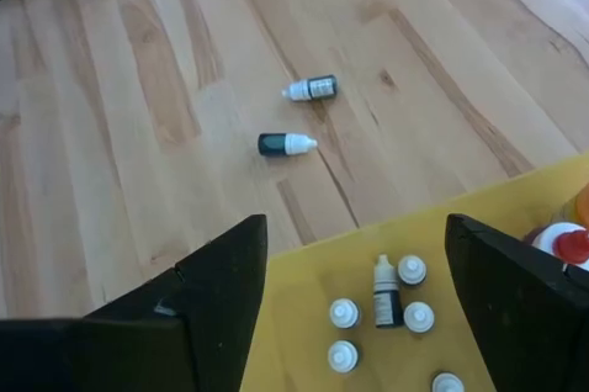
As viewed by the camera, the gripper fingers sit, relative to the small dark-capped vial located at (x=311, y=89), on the right.
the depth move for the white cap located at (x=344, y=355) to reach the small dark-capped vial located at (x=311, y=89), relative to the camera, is farther
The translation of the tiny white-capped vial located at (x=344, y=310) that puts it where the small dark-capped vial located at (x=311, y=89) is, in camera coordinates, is 2.5cm left, 15.6cm up and 9.9cm forward.
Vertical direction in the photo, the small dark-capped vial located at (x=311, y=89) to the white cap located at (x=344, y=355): down.
